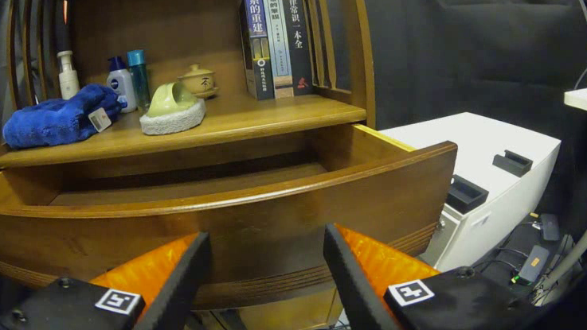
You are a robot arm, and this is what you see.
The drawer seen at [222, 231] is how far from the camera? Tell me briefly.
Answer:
Approximately 0.14 m.
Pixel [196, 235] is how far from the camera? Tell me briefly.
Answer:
Approximately 0.13 m.
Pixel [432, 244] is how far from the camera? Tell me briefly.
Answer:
Approximately 0.32 m.
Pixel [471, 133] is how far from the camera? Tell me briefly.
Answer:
Approximately 0.56 m.
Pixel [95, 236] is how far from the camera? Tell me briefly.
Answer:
Approximately 0.12 m.
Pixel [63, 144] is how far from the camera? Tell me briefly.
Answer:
Approximately 0.27 m.
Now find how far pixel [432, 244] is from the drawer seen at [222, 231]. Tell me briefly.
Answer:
About 0.32 m.
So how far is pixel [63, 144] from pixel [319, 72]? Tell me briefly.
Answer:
Approximately 0.44 m.
